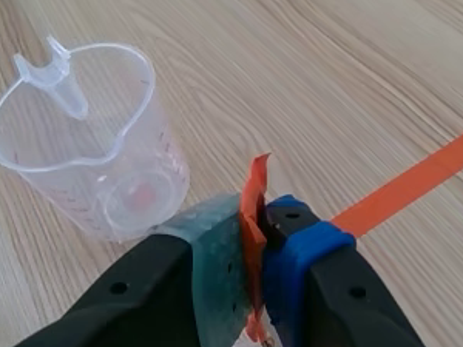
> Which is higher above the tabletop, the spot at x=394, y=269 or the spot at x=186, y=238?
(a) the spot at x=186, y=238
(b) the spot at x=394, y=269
a
